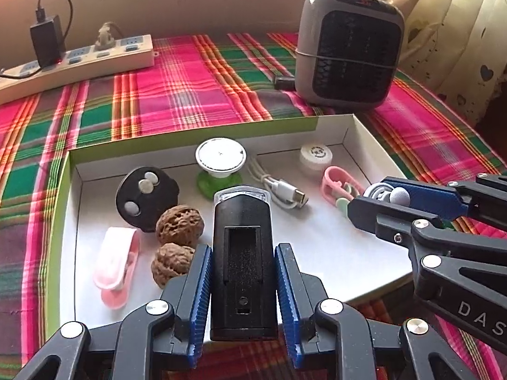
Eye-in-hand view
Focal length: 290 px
In the camera image, which way should you not move to go from the white jar toward the black disc, left or right?
Right.

If the grey space heater were pushed straight toward the black disc, which way would it move from the camera's view, right or left?
Left.

If you rotated this photo by 180 degrees, would the white jar be the higher of the two, compared with the power strip?
Yes.

